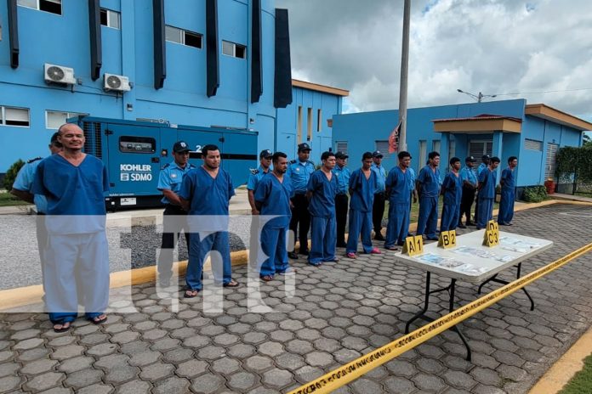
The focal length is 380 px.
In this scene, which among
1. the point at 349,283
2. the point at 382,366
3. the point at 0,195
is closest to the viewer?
the point at 382,366

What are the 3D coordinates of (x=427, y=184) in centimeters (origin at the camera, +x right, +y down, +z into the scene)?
(249, -23, 728)

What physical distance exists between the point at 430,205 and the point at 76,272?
236 inches

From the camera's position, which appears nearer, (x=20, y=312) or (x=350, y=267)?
(x=20, y=312)

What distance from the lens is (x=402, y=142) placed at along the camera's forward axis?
334 inches

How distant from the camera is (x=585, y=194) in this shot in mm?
18641

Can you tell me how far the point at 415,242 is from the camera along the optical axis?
3.53 meters

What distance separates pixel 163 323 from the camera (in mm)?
3600

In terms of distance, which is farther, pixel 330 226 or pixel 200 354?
pixel 330 226

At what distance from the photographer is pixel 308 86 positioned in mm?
28156

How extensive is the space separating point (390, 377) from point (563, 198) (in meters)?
17.3

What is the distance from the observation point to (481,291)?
4.71m

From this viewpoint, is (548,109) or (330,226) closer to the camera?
(330,226)

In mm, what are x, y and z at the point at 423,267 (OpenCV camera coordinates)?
(1102, 616, 3334)

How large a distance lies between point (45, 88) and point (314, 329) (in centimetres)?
1327

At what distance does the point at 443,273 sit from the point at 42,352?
3.28 meters

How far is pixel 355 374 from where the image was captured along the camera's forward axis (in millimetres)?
1910

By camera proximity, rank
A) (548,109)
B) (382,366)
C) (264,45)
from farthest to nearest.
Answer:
(264,45), (548,109), (382,366)

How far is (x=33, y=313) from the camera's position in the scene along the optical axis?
3740 millimetres

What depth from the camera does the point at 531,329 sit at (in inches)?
146

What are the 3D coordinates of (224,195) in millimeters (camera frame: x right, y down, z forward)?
(-819, -15, 4383)

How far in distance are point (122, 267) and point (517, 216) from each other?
10798 millimetres

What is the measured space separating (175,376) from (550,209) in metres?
14.3
